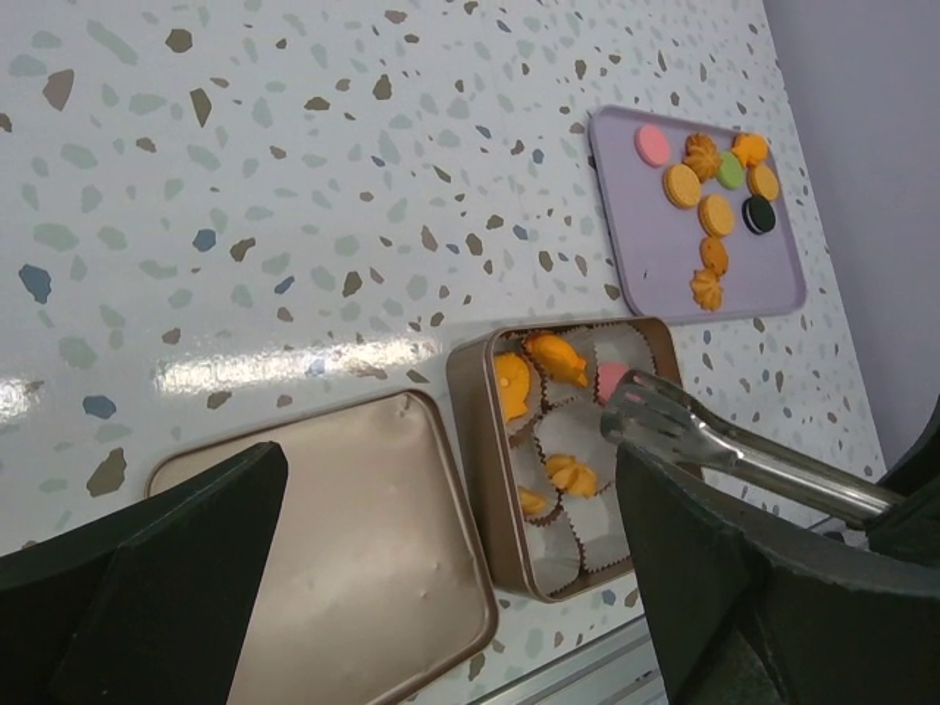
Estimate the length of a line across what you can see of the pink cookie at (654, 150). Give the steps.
Physical size ≈ 4.3 cm
Opposite edges: (643, 127), (662, 165)
Size in the image = √((662 − 643)² + (165 − 127)²) = 42 px
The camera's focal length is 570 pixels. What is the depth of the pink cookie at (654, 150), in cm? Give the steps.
Depth = focal length × physical size ÷ size in the image = 570 × 4.3 ÷ 42 = 58.4 cm
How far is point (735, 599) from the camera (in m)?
0.081
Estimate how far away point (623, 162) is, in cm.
56.6
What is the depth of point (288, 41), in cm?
40.4
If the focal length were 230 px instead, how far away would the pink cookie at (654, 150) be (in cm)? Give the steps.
Depth = focal length × physical size ÷ size in the image = 230 × 4.3 ÷ 42 = 23.5 cm
